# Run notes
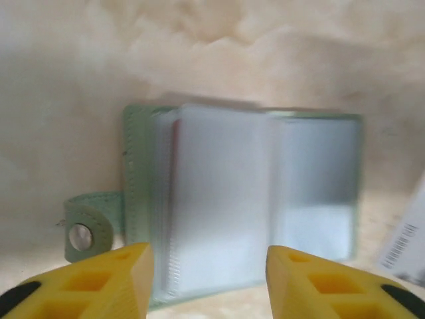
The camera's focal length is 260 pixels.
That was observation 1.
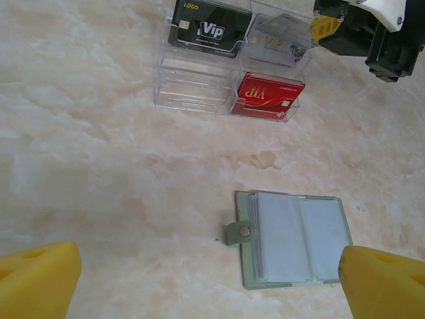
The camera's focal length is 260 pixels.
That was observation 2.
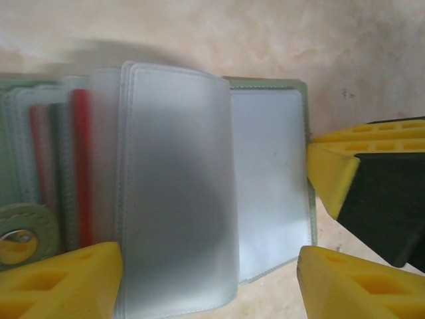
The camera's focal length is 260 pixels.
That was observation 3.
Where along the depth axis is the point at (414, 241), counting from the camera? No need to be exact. Somewhere near 112 millimeters.
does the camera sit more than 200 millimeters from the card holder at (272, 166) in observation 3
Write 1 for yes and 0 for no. 0
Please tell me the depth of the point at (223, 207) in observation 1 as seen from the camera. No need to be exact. 140 millimeters or so.
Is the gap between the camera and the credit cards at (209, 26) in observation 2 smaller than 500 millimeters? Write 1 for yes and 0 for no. 1
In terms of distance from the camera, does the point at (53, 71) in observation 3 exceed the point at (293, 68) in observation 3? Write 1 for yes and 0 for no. 0
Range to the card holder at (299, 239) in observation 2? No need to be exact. The camera is 303 millimeters from the card holder at (299, 239) in observation 2.
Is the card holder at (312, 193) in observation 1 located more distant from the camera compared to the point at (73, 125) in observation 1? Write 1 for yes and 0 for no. 1
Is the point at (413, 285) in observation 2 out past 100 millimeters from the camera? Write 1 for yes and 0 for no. 0
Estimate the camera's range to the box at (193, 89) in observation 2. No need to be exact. About 350 millimeters.
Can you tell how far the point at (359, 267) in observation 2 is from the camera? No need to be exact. About 83 millimeters.
